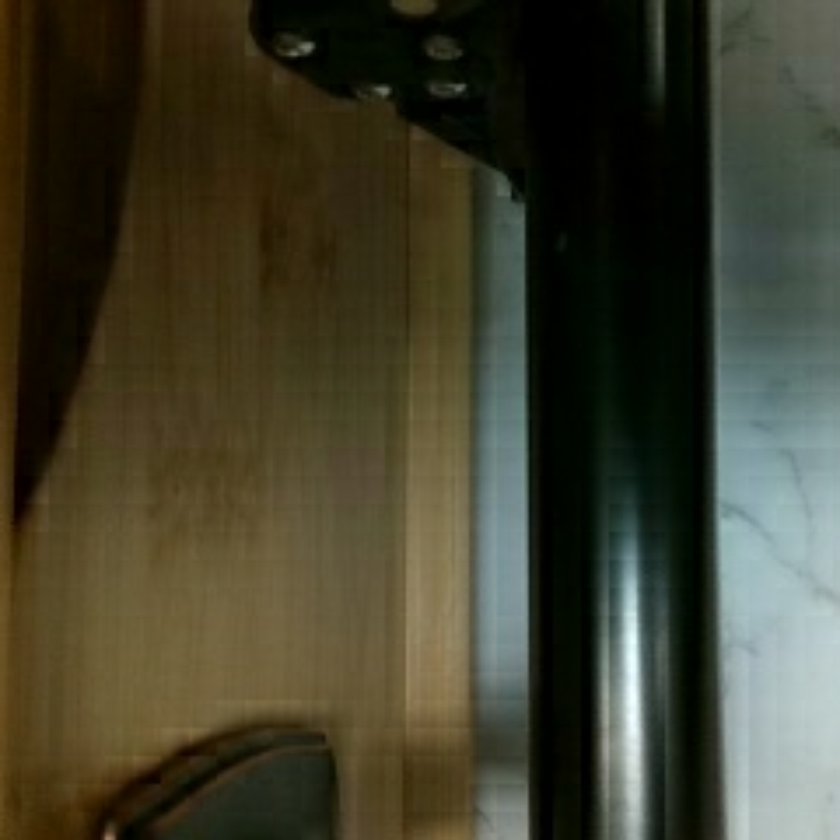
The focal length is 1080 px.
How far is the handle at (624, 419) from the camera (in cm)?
11.9
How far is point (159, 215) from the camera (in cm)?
11.7
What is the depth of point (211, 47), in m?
0.130
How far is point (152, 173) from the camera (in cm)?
11.7
